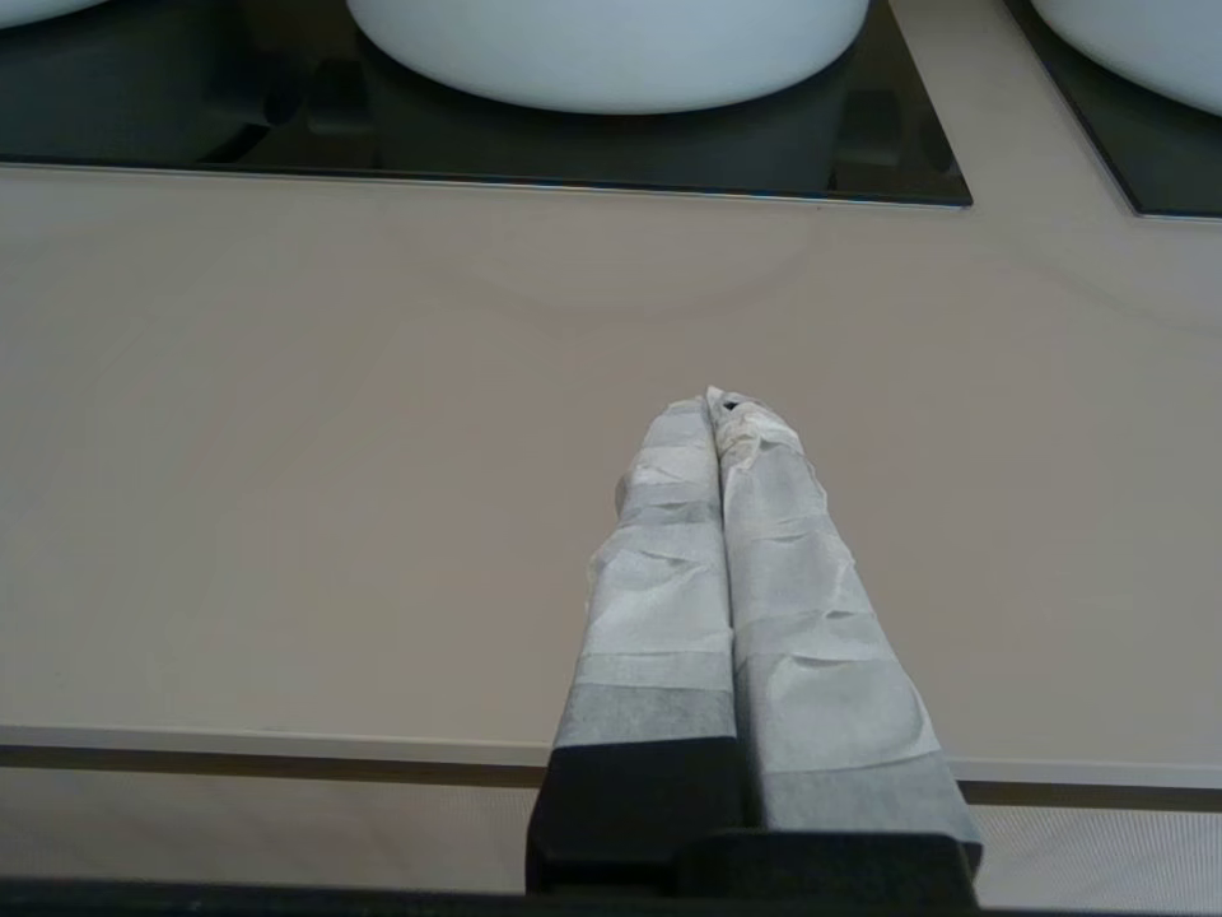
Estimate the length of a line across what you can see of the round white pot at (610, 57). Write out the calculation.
Physical size ≈ 22.7 cm
Endpoints: (392, 57), (836, 57)
Apparent size = 836 − 392 = 444 px
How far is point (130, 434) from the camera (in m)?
0.251
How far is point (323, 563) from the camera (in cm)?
22.9
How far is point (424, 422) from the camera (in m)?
0.259
